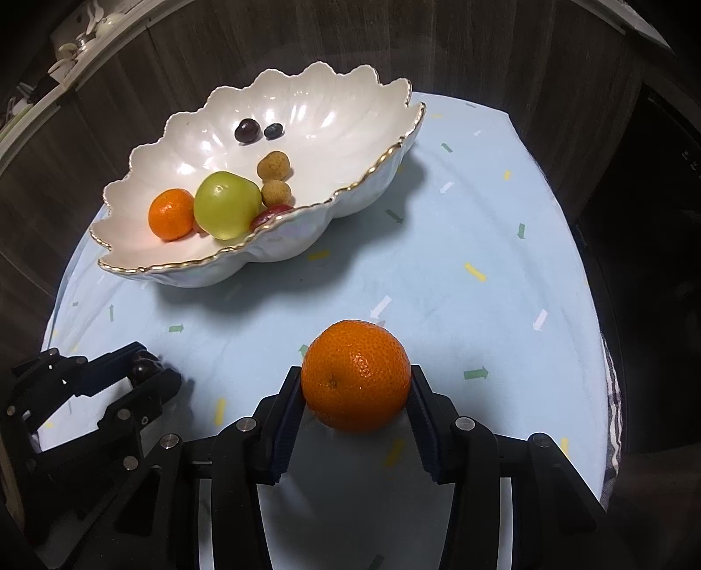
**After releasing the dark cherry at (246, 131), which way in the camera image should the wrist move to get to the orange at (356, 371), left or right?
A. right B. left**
A

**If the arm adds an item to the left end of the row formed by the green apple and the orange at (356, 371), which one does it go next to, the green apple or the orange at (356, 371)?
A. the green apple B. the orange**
A

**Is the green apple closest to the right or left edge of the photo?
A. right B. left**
B

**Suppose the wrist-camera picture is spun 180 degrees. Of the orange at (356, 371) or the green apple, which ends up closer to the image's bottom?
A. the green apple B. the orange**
A

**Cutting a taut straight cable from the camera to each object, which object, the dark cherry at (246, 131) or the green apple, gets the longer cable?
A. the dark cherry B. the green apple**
A

